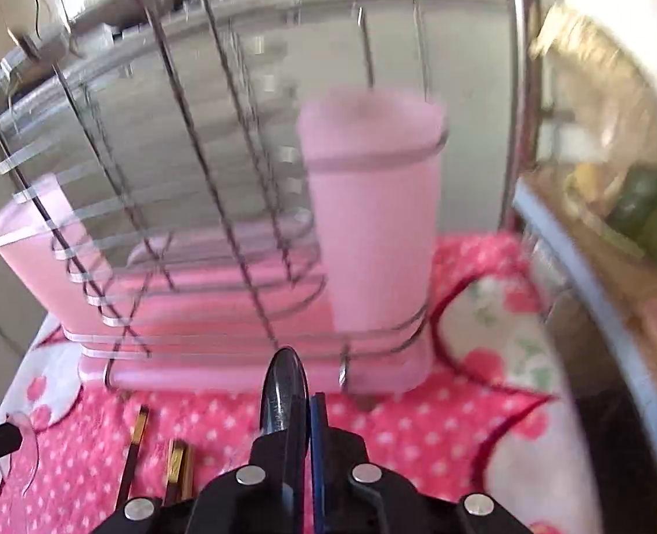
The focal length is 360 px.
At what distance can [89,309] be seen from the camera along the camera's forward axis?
21.0cm

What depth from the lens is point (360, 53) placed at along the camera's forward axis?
0.695m

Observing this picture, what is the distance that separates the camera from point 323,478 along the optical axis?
0.075 m

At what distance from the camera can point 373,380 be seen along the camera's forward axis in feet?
0.649

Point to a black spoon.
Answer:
(283, 391)

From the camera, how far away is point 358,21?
2.112 ft

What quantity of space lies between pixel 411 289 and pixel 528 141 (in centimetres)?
31.3

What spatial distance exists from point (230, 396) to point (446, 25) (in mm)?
835

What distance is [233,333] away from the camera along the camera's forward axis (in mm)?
229

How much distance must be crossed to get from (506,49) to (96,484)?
1.034 m

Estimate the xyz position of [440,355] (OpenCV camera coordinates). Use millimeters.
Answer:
(80, 61, 238)

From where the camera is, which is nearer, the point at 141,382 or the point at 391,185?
the point at 391,185

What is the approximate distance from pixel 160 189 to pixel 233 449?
83.7cm

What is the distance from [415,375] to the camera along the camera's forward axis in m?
0.199

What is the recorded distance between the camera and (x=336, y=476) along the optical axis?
0.076 metres

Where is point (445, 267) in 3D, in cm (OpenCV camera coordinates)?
(10.2, -0.1, 30.0)

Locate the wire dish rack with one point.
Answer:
(195, 222)

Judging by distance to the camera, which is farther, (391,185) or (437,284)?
(437,284)

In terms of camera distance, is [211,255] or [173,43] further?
[173,43]
